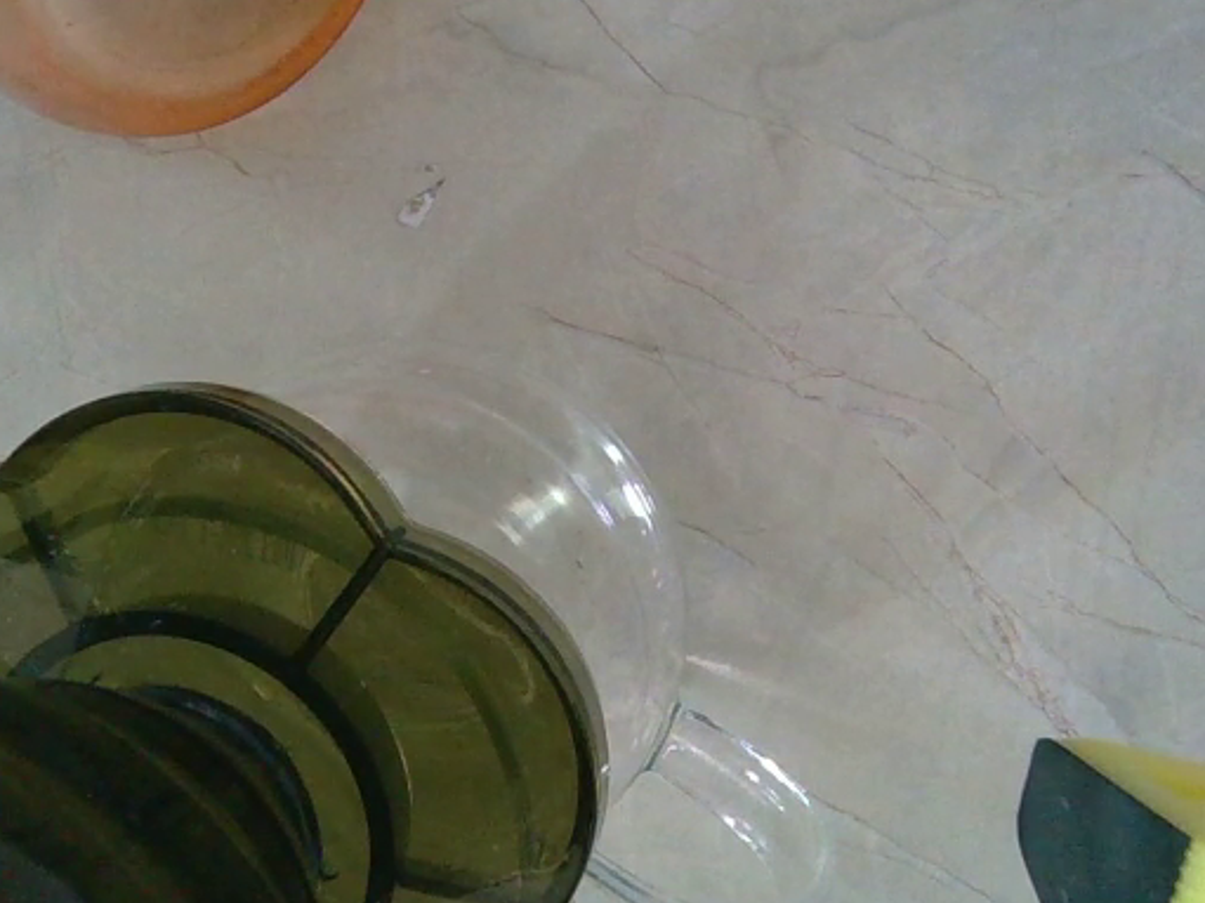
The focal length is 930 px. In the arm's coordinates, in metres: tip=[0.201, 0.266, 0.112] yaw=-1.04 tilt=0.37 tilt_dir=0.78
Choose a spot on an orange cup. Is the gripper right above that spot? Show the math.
Orange cup: pixel (189, 1)
Going straight down, the gripper lands at: (593, 777)
Offset right in the image ≈ -0.090 m
Offset up in the image ≈ 0.115 m
Image right, in the arm's axes = (cos(yaw), sin(yaw)) = (cos(-1.04), sin(-1.04)) = (0.506, -0.862)
Image up, in the arm's axes = (-sin(yaw), cos(yaw)) = (0.862, 0.506)
Move = offset right · image right + offset up · image up = -0.090 · (0.506, -0.862) + 0.115 · (0.862, 0.506) = (0.054, 0.136) m
Goal = tip + move = (0.201, 0.266) + (0.054, 0.136) = (0.255, 0.402) m
Length of the move = √(0.054² + 0.136²) = 0.146 m
Lined up (within 0.02 m)? 0.146 ≥ 0.02, so no
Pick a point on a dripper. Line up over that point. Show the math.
Dripper: pixel (213, 625)
Going straight down, the gripper lands at: (593, 777)
Offset right in the image ≈ -0.040 m
Offset up in the image ≈ 0.015 m
Image right, in the arm's axes = (cos(yaw), sin(yaw)) = (cos(-1.04), sin(-1.04)) = (0.506, -0.862)
Image up, in the arm's axes = (-sin(yaw), cos(yaw)) = (0.862, 0.506)
Move = offset right · image right + offset up · image up = -0.040 · (0.506, -0.862) + 0.015 · (0.862, 0.506) = (-0.007, 0.042) m
Goal = tip + move = (0.201, 0.266) + (-0.007, 0.042) = (0.194, 0.308) m
Length of the move = √((-0.007)² + 0.042²) = 0.043 m
Lined up already (within 0.02 m)? 0.043 ≥ 0.02, so no
